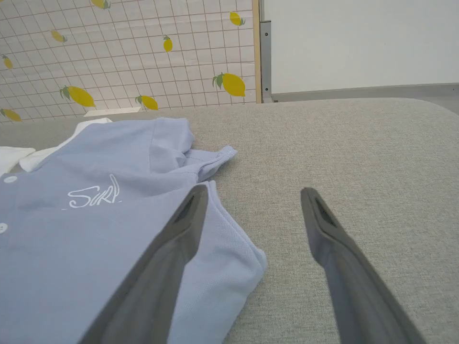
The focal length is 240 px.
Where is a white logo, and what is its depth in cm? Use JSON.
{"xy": [106, 196], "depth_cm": 23.7}
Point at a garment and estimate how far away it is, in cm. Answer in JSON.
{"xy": [49, 230], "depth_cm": 20.9}
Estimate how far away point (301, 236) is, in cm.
20.1
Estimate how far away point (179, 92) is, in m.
0.881
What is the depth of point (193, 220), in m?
0.082
